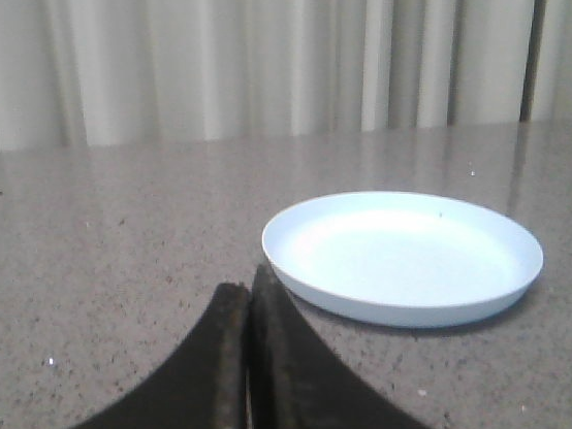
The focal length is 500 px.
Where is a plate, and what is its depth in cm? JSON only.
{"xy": [383, 258], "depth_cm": 36.7}
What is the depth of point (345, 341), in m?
0.277
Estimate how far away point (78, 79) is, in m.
0.735
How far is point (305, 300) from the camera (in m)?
0.320
